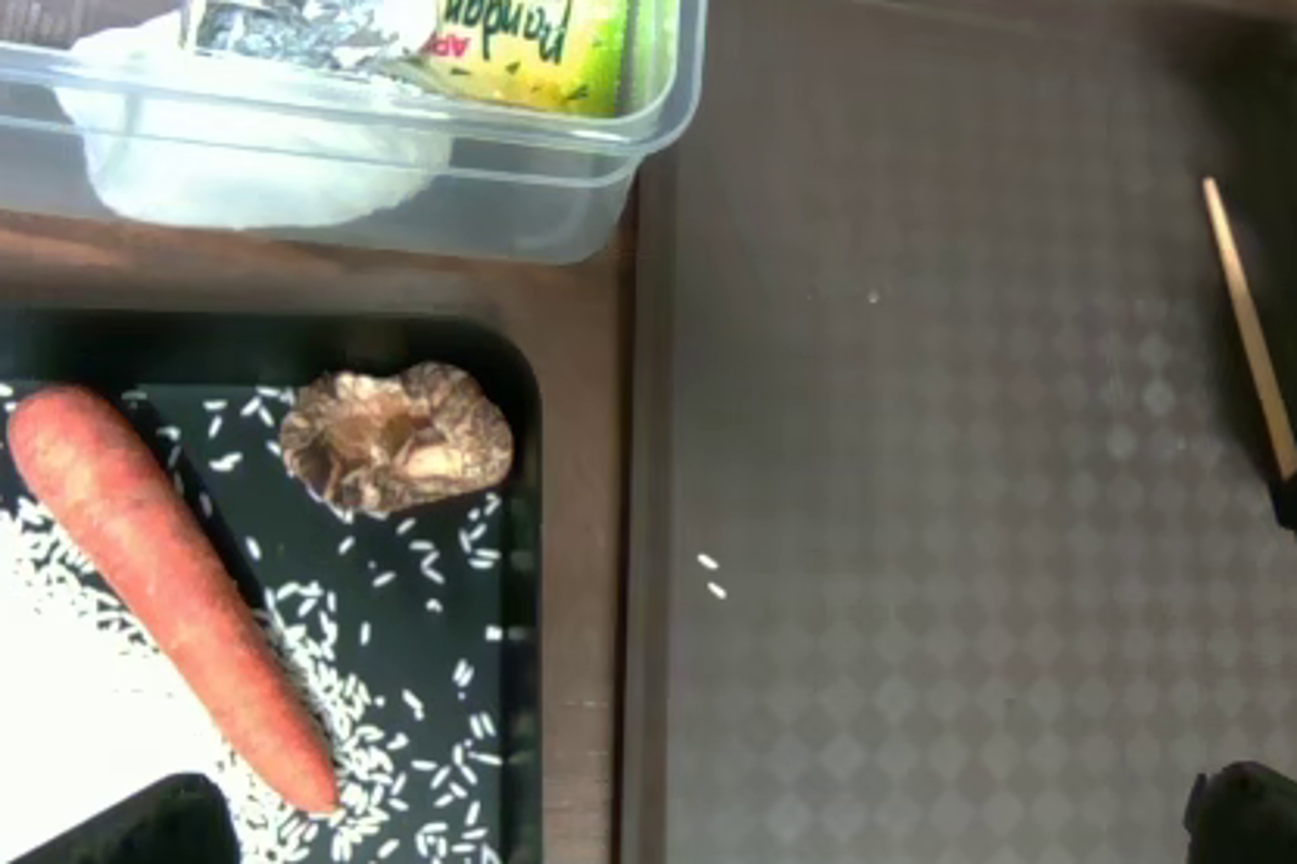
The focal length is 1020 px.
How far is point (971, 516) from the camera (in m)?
0.342
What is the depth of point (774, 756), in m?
0.310
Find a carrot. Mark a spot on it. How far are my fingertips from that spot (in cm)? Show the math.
Where the fingertips would meet: at (705, 821), depth ~ 9.5 cm
Carrot: at (88, 466), depth ~ 26.2 cm
Forward = object depth - fingertip depth = 26.2 - 9.5 = 16.7 cm
Right of the fingertips ~ -16.2 cm
Down from the fingertips ~ -3.3 cm
Total distance = sqrt(forward**2 + right**2 + down**2) = sqrt(16.7**2 + (-16.2)**2 + (-3.3)**2) = 23.5 cm
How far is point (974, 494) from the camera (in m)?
0.344
